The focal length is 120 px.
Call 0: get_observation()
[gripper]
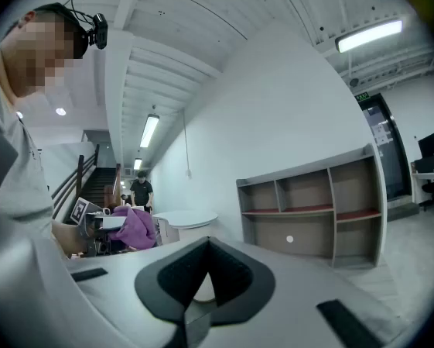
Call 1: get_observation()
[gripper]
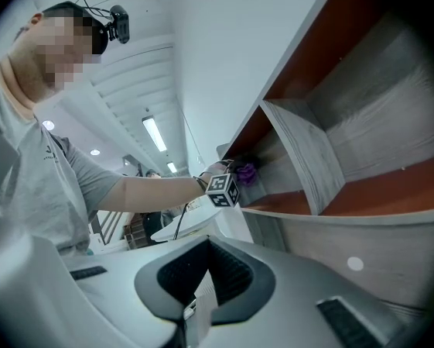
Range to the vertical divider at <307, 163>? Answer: ~0.15 m.
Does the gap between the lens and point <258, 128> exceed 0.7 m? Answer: No.
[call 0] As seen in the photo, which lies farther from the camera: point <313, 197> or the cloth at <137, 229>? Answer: Point <313, 197>.
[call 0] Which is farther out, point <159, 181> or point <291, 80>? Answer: Point <159, 181>.
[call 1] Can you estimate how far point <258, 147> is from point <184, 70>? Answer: ~1.12 m.
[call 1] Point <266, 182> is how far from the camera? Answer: ~0.43 m.
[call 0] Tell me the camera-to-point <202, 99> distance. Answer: ~1.53 m.
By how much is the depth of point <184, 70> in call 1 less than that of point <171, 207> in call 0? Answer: 1.47 m.
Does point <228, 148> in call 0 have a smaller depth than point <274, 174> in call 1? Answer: No.
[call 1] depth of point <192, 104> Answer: ~1.08 m.
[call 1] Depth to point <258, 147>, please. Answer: ~0.41 m.
